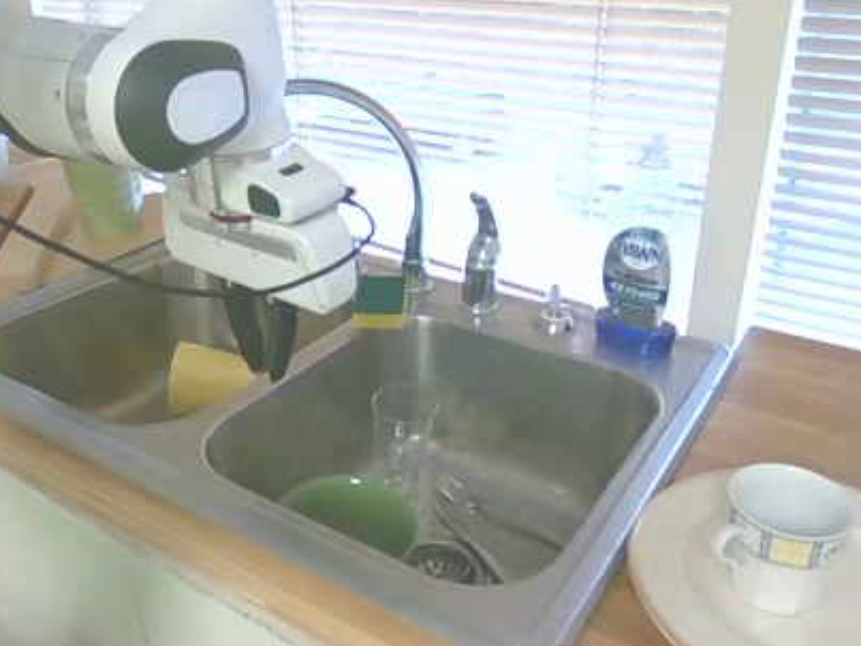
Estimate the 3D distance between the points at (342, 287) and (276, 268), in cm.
5.7
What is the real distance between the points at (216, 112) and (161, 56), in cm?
5.1
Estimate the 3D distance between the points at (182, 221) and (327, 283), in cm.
17.0
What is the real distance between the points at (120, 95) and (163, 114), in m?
0.028
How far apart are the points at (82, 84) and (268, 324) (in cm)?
25.9
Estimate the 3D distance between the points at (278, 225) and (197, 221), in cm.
12.7
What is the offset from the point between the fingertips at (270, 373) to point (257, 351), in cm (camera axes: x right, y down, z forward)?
-1.2, -1.9, 0.2
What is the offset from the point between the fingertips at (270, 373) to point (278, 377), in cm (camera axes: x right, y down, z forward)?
1.1, 0.2, -2.3
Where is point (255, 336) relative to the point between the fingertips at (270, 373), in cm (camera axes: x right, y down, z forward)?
-1.3, -3.4, -0.6
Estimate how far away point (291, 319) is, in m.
0.717
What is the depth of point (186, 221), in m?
0.723
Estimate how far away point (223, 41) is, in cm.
56.9
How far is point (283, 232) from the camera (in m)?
0.625
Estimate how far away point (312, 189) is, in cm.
62.5
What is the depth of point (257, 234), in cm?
66.5
